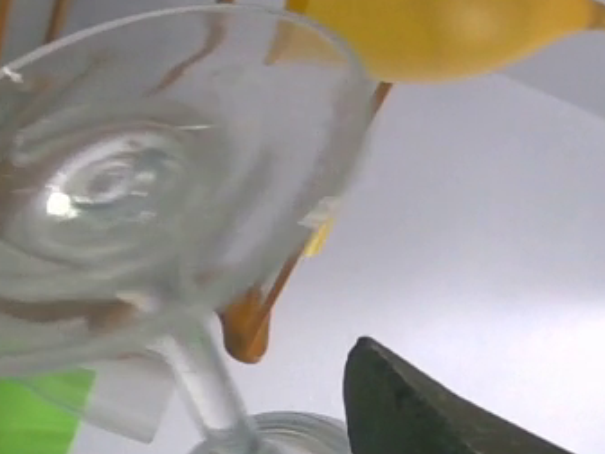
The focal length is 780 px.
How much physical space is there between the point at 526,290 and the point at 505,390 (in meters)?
0.118

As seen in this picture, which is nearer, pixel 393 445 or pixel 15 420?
pixel 393 445

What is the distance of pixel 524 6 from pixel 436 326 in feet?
2.142

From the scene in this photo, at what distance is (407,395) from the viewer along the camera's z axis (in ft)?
0.360

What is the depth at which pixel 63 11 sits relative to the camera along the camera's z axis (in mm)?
657

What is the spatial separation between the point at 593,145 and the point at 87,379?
731mm

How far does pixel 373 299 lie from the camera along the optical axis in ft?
2.946

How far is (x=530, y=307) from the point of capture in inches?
37.21

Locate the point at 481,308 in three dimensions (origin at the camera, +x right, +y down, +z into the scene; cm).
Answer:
(20.1, 9.5, 92.9)

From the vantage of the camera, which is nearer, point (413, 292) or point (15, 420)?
point (15, 420)

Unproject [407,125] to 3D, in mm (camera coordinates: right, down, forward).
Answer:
(119, -119, 949)

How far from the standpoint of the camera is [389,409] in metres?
0.116

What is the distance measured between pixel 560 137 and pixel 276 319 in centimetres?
41.8

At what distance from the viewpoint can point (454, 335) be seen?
3.002ft

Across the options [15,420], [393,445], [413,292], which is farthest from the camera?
[413,292]

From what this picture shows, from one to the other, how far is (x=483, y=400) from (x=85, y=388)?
0.545m

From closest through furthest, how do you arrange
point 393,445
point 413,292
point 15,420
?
1. point 393,445
2. point 15,420
3. point 413,292

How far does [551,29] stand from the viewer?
0.997 ft

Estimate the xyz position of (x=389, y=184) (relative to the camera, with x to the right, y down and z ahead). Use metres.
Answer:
(0.097, -0.048, 0.929)

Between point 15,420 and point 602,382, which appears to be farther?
point 602,382

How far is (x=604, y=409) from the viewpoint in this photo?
0.947 m

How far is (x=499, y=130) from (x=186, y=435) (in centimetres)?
51.5

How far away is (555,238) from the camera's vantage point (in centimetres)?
96.9
